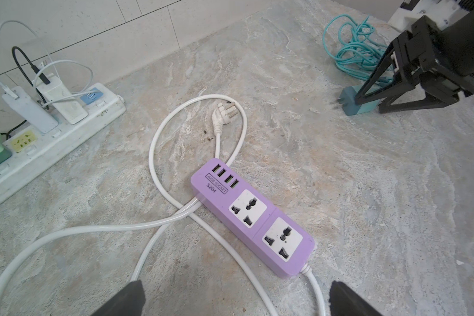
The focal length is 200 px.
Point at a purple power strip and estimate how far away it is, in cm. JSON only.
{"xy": [272, 236], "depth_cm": 21.7}
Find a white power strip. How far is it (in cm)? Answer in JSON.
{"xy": [17, 177], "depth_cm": 30.2}
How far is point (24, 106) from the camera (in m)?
0.292
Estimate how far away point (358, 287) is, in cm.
21.8
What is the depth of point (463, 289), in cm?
21.0
